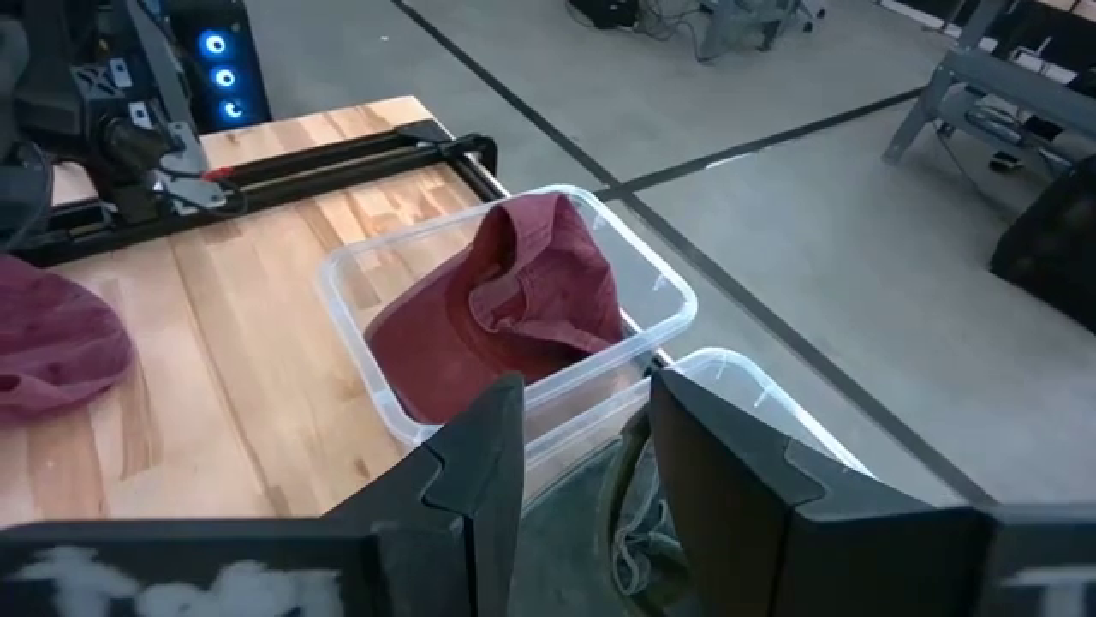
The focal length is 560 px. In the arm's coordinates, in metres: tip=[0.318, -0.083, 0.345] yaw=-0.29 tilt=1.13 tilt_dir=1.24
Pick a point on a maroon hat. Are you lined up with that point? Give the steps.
Maroon hat: at (516, 300)
Where the gripper would land if lowered vertically: below the image
Offset right in the image: about -0.017 m
Offset up in the image: about 0.241 m
Image right, in the arm's axes = (cos(yaw), sin(yaw)) = (cos(-0.29), sin(-0.29)) = (0.958, -0.286)
Image up, in the arm's axes = (-sin(yaw), cos(yaw)) = (0.286, 0.958)
Move = offset right * image right + offset up * image up = -0.017 * (0.958, -0.286) + 0.241 * (0.286, 0.958) = (0.053, 0.236) m
New position = tip + move = (0.318, -0.083) + (0.053, 0.236) = (0.371, 0.153) m
Length of the move = sqrt(0.053^2 + 0.236^2) = 0.242 m
Lined up (within 0.02 m)? 0.242 >= 0.02, so no
